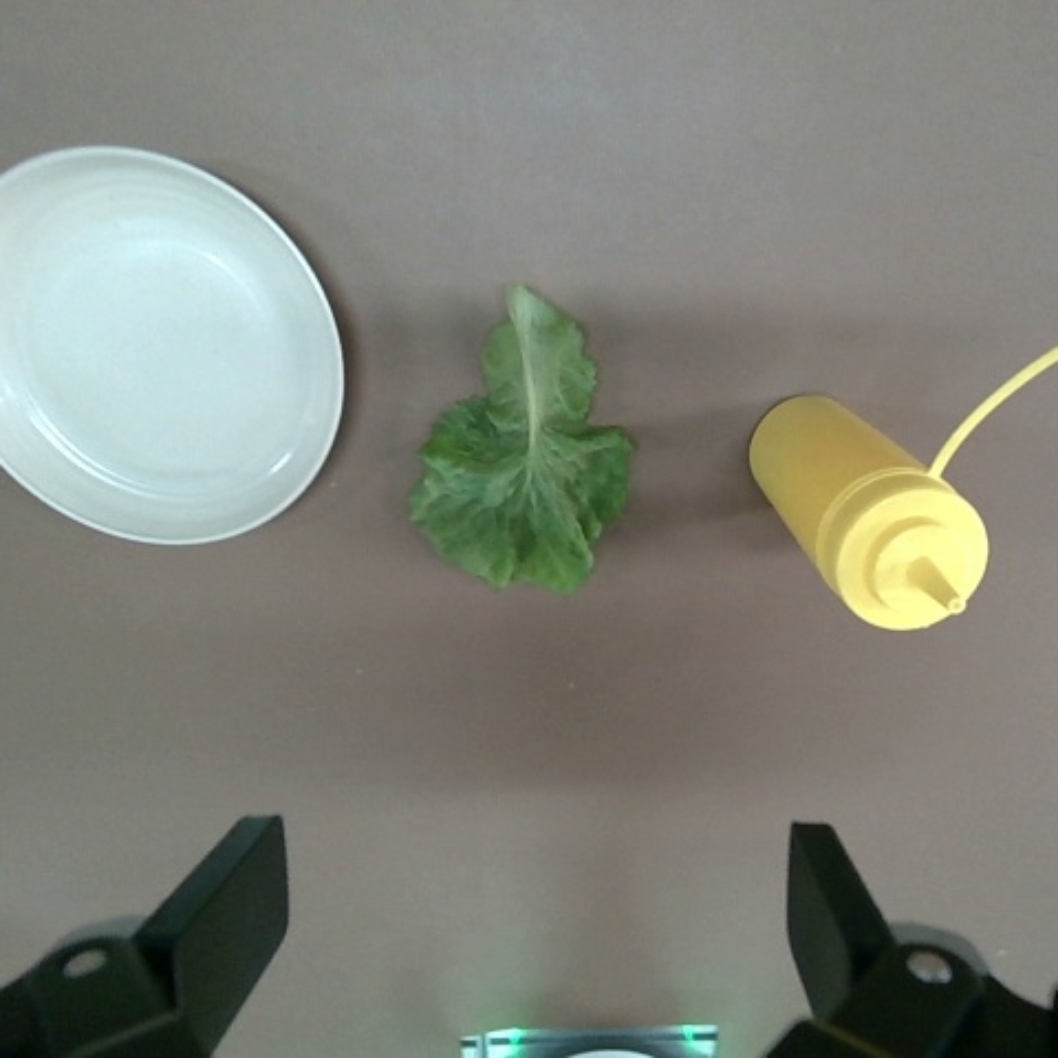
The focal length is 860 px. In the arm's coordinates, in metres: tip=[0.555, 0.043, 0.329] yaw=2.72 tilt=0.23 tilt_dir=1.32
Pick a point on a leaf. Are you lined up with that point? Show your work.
Leaf: at (525, 461)
Going straight down, the gripper lands at: (552, 448)
Error right in the image ~ -0.014 m
Error up in the image ~ -0.007 m
Image right, in the arm's axes = (cos(yaw), sin(yaw)) = (cos(2.72), sin(2.72)) = (-0.912, 0.409)
Image up, in the arm's axes = (-sin(yaw), cos(yaw)) = (-0.409, -0.912)
Move = error right * image right + error up * image up = -0.014 * (-0.912, 0.409) + (-0.007) * (-0.409, -0.912) = (0.016, 0.001) m
New position = tip + move = (0.555, 0.043) + (0.016, 0.001) = (0.571, 0.044) m
Distance to move = sqrt(0.016**2 + 0.001**2) = 0.016 m
Lined up (within 0.02 m)? 0.016 < 0.02, so yes
